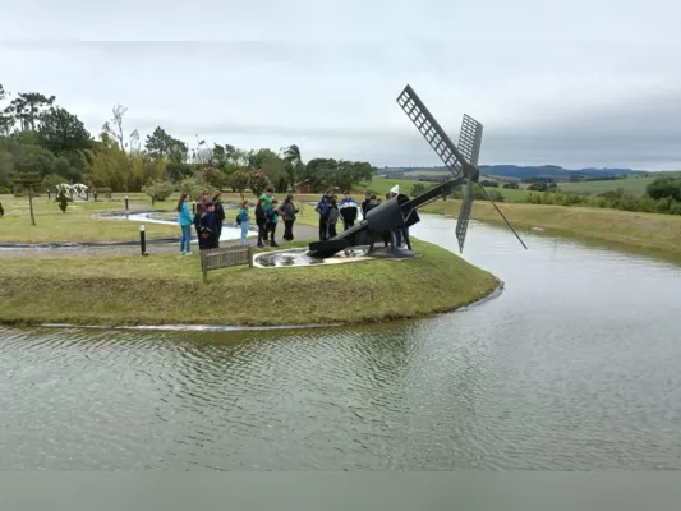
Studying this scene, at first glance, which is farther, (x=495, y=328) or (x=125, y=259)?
(x=125, y=259)

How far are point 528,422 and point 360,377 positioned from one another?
11.0 feet

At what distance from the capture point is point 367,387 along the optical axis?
10.6m

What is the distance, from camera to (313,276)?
54.8 feet

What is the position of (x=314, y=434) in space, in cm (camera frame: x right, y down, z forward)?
(-36, 257, 862)

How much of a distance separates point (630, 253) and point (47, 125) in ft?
232

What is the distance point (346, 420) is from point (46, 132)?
7862cm

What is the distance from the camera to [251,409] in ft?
31.4

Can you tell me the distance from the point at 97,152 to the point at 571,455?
61994 mm

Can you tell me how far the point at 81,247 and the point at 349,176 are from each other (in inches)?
1559

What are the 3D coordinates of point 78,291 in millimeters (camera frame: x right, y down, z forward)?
(-6690, 933, 15727)

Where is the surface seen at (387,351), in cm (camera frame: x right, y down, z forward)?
(104, 210, 1302)

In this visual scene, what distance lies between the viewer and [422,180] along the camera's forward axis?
22.0m

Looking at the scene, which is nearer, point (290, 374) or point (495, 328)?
point (290, 374)

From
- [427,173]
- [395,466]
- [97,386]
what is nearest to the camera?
[395,466]

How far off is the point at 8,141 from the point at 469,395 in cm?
6168

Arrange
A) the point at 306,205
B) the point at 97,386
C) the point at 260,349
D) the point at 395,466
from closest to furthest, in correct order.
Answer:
the point at 395,466 → the point at 97,386 → the point at 260,349 → the point at 306,205

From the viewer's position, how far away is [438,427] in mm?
8826

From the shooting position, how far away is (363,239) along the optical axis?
64.2ft

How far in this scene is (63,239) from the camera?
2334 centimetres

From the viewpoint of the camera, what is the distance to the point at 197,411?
9498 millimetres

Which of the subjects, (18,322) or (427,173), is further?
(427,173)

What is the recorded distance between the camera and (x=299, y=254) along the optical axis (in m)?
20.3
